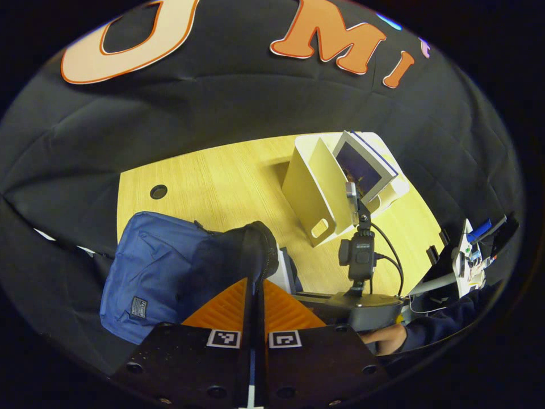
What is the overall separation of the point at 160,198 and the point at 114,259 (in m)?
0.282

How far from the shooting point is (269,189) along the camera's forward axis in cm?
55.2

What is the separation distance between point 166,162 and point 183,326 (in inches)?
25.22

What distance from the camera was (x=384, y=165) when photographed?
0.328 metres

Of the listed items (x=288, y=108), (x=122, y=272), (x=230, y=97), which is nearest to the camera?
(x=122, y=272)

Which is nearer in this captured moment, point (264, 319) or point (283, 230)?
point (264, 319)

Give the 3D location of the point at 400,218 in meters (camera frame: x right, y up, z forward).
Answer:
(0.501, -0.054, 0.579)

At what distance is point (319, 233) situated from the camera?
0.473 metres

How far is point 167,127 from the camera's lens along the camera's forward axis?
40.9 cm

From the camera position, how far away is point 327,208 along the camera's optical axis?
360mm

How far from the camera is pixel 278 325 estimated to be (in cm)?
7.6

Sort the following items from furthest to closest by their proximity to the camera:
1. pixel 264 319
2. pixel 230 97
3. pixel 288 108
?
pixel 288 108 > pixel 230 97 > pixel 264 319

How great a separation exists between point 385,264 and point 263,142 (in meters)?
0.650

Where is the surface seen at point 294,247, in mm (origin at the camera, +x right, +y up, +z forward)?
(58, -124, 453)

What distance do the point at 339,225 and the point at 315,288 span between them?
194 millimetres

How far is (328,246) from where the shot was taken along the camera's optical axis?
1.535 ft

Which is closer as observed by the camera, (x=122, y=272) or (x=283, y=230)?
(x=122, y=272)

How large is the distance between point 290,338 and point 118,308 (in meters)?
0.342

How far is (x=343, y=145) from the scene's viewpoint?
0.409 meters

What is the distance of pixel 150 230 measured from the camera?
11.83 inches

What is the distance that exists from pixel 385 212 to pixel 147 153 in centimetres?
85.2

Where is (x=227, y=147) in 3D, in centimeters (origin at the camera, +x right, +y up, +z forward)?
(-16.0, 23.9, 62.9)

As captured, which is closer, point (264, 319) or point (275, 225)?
point (264, 319)
